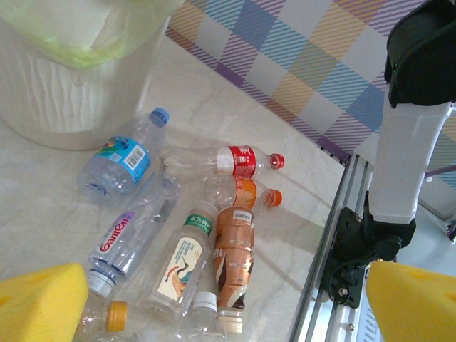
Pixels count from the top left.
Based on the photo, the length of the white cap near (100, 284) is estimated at three centimetres.
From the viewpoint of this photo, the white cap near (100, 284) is thirty centimetres away.
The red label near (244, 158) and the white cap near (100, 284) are twenty-eight centimetres apart.
